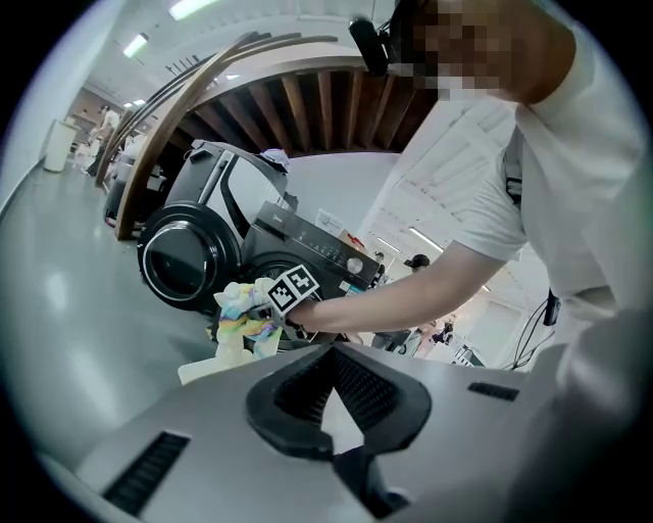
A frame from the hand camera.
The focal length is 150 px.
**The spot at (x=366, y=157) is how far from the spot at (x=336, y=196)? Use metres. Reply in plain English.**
Close to 0.74 m.

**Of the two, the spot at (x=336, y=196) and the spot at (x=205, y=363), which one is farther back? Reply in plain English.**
It would be the spot at (x=336, y=196).

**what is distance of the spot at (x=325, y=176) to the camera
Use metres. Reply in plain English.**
Estimated at 1.94 m.

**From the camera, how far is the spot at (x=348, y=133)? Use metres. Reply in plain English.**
It's roughly 1.47 m from the lens.

